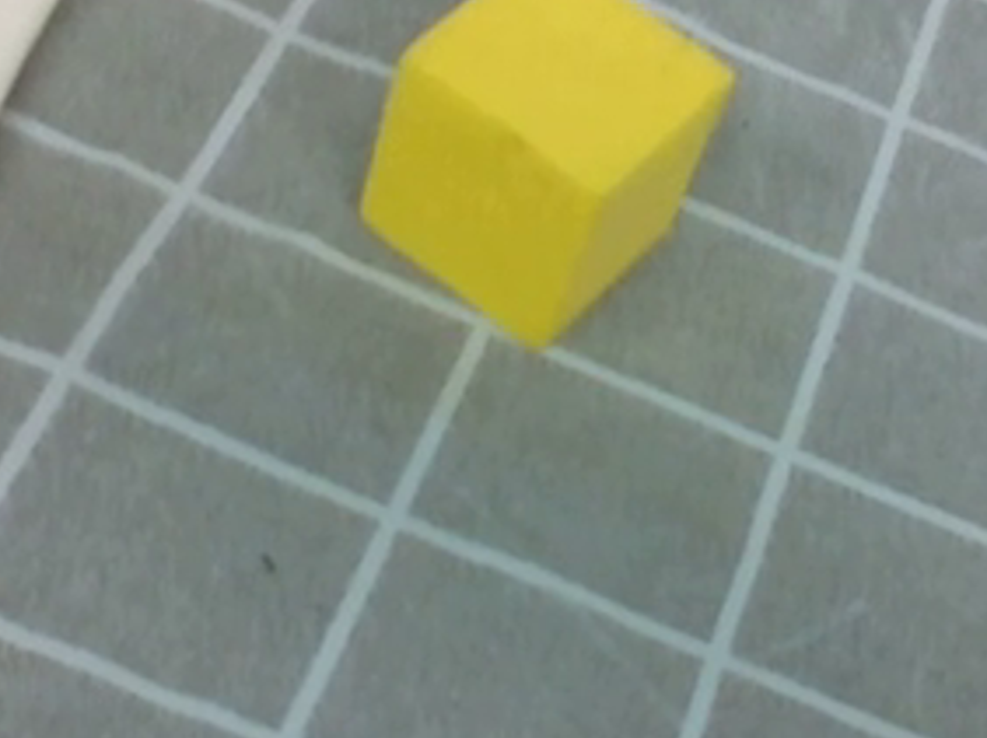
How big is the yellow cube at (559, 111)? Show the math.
Actual span ≈ 4.9 cm
Edge pixels: (437, 279), (637, 5)
Span in pixels = √((637 − 437)² + (279 − 5)²) = 339 px
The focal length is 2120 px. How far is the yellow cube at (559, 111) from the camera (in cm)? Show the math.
Distance from the camera = focal length × actual span ÷ span in pixels = 2120 × 4.9 ÷ 339 = 30.6 cm
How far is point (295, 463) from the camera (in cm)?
29.2
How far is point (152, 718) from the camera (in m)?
0.266
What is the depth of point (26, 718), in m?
0.262
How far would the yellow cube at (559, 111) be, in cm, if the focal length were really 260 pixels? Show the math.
Distance from the camera = focal length × actual span ÷ span in pixels = 260 × 4.9 ÷ 339 = 3.8 cm
